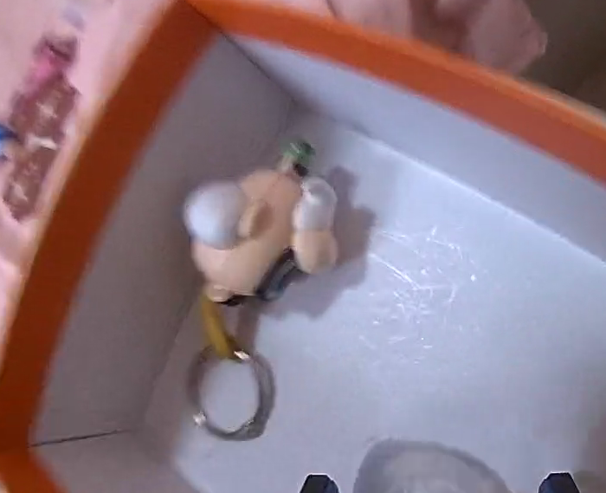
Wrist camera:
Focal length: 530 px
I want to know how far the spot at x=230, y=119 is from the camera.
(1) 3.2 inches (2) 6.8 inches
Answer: (2)
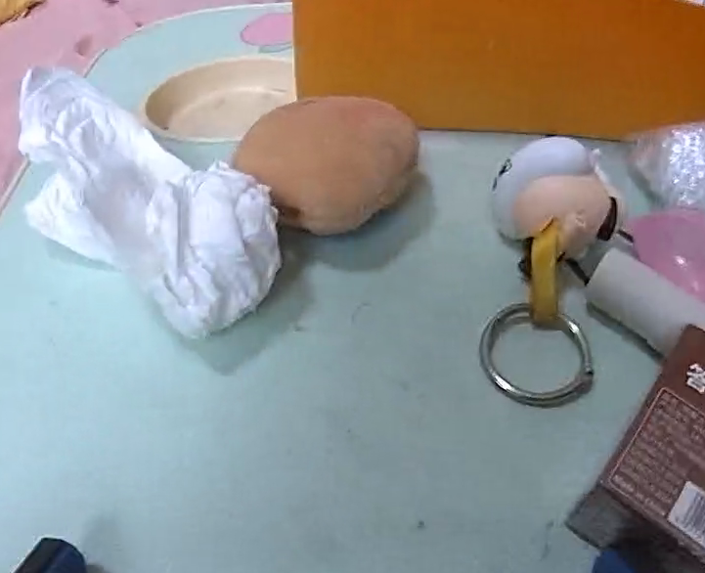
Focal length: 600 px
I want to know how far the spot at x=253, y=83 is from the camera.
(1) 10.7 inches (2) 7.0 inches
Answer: (1)
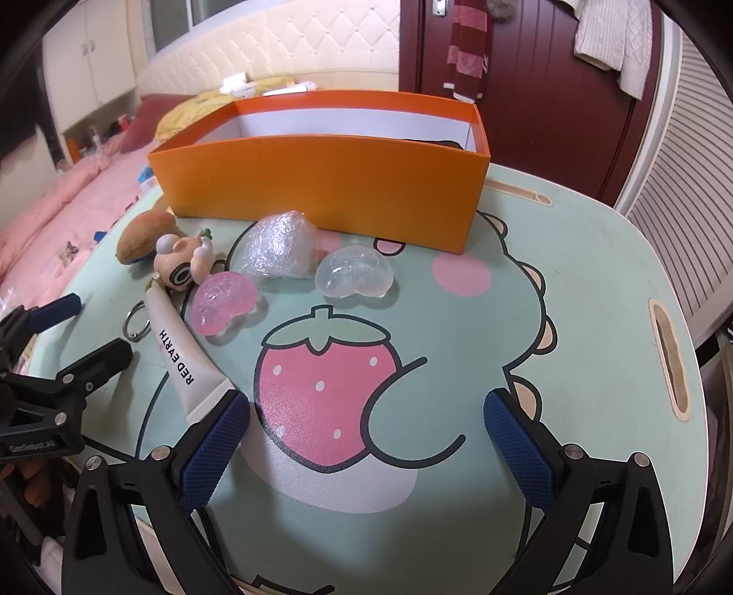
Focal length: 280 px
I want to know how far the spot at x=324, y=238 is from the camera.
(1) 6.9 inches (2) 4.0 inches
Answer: (1)
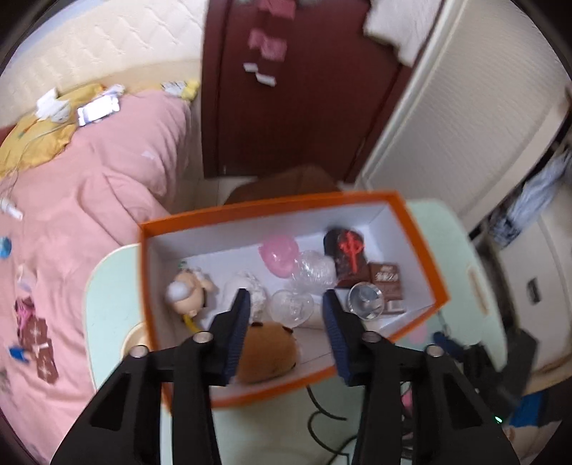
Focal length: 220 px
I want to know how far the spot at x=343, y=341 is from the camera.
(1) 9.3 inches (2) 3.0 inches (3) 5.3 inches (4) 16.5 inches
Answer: (2)
